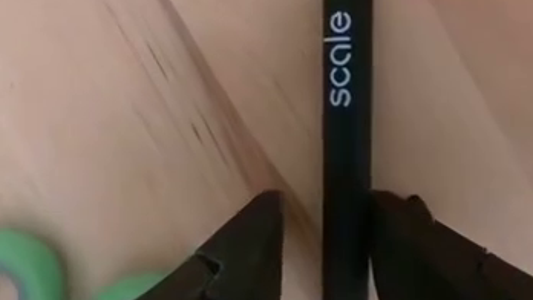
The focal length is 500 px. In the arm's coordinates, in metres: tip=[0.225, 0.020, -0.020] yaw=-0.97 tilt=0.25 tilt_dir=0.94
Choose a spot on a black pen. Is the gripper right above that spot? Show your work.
Black pen: at (346, 138)
Going straight down, the gripper lands at: (332, 209)
Offset right in the image ≈ 0.002 m
Offset up in the image ≈ 0.018 m
Image right, in the arm's axes = (cos(yaw), sin(yaw)) = (cos(-0.97), sin(-0.97)) = (0.565, -0.825)
Image up, in the arm's axes = (-sin(yaw), cos(yaw)) = (0.825, 0.565)
Move = offset right · image right + offset up · image up = 0.002 · (0.565, -0.825) + 0.018 · (0.825, 0.565) = (0.016, 0.009) m
Goal = tip + move = (0.225, 0.020) + (0.016, 0.009) = (0.241, 0.029) m
Length of the move = √(0.016² + 0.009²) = 0.018 m
Lined up (within 0.02 m)? 0.018 < 0.02, so yes
